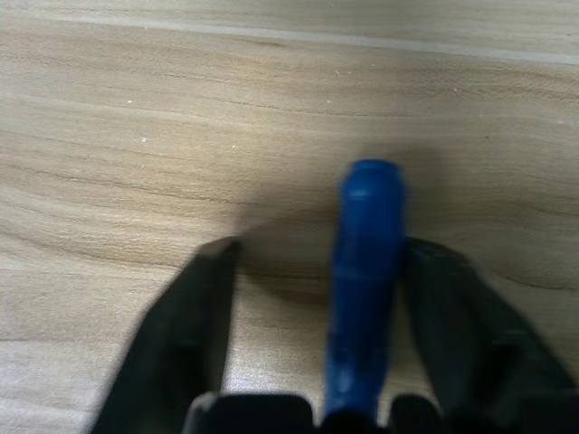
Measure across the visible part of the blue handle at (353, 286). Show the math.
True size ≈ 1.6 cm
Edge pixels: (331, 284), (392, 292)
Apparent size = √((392 − 331)² + (292 − 284)²) = 62 px
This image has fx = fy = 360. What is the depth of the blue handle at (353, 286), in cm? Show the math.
Depth = focal length × true size ÷ apparent size = 360 × 1.6 ÷ 62 = 9.3 cm
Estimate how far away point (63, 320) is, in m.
0.11
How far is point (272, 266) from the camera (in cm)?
10.6
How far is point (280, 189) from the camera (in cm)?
10.9
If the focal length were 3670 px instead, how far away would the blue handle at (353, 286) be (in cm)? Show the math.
Depth = focal length × true size ÷ apparent size = 3670 × 1.6 ÷ 62 = 94.7 cm
